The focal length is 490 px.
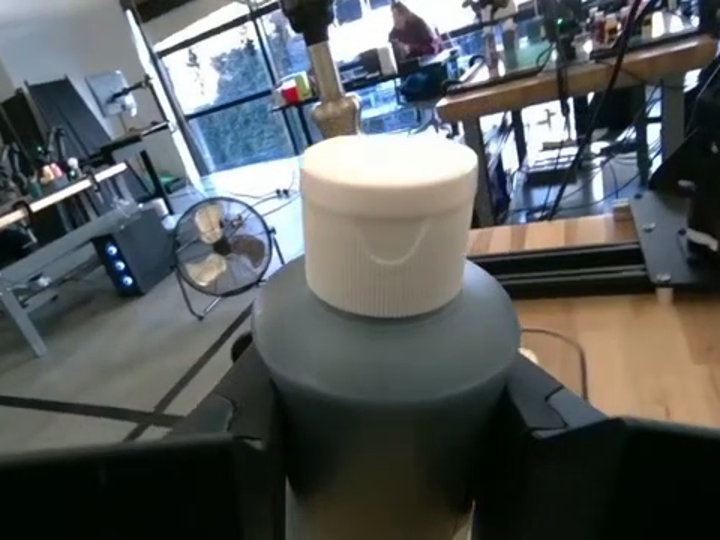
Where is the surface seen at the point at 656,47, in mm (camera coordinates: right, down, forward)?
(863, -652, 1491)

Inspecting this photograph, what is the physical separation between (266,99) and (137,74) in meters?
1.27

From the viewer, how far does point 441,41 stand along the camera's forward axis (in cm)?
363.6

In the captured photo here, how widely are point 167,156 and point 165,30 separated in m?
1.23

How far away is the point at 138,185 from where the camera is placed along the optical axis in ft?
12.69

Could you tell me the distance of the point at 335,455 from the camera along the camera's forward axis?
0.273ft

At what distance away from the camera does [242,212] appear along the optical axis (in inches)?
111.91

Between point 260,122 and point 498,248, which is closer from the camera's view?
point 498,248

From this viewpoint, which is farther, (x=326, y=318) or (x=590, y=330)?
(x=590, y=330)

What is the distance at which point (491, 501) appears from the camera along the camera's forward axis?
0.277 ft

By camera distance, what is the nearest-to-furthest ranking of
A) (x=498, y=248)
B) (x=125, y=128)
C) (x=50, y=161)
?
1. (x=498, y=248)
2. (x=50, y=161)
3. (x=125, y=128)

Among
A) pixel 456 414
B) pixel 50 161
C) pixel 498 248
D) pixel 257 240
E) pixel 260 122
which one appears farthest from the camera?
pixel 260 122

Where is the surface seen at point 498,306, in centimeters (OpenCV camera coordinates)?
(2.4, 0.6, 8.7)

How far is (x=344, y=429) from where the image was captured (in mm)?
79

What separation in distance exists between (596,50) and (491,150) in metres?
0.69

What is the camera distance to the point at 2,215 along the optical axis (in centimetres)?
270.0

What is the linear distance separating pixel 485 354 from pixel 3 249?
3.57 m

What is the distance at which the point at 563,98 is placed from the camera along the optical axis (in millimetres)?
1559

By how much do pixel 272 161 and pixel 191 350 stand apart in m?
2.96

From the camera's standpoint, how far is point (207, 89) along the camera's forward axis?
15.620 feet

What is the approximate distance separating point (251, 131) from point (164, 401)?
3.44 metres

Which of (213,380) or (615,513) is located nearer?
(615,513)

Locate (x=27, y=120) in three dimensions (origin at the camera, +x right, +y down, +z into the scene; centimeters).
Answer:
(-247.3, -111.4, 340.4)
